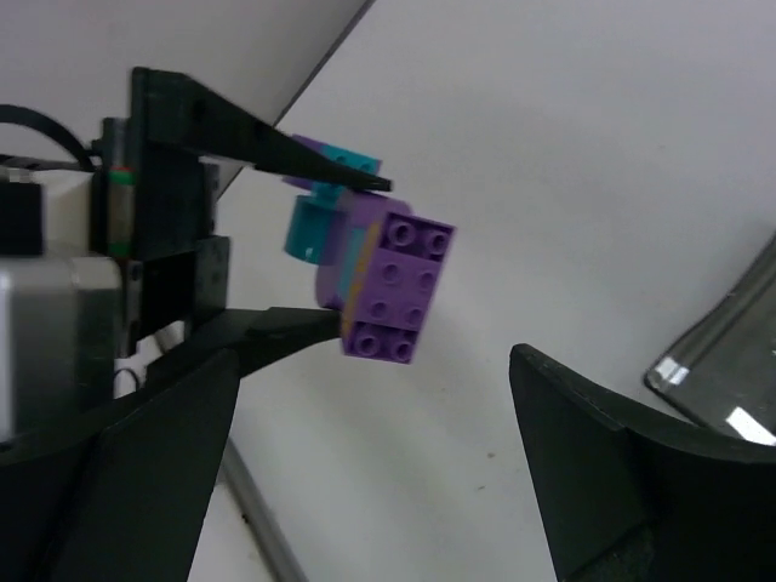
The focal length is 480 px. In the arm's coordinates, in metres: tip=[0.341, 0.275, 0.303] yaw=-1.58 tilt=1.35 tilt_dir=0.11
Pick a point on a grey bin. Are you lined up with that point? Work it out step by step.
Grey bin: pixel (728, 364)
Spot straight below the gripper: (553, 454)
Offset right in the picture ≈ 0.127 m
Offset up in the picture ≈ 0.049 m
Picture right, in the arm's axes = (cos(yaw), sin(yaw)) = (cos(-1.58), sin(-1.58)) = (-0.009, -1.000)
Picture up, in the arm's axes = (-sin(yaw), cos(yaw)) = (1.000, -0.009)
Move = offset right · picture right + offset up · picture up = 0.127 · (-0.009, -1.000) + 0.049 · (1.000, -0.009) = (0.048, -0.127) m
Target = tip + move = (0.341, 0.275) + (0.048, -0.127) = (0.389, 0.148) m
Length of the move = √(0.048² + (-0.127)²) = 0.136 m
Lined up (within 0.02 m)? 0.136 ≥ 0.02, so no
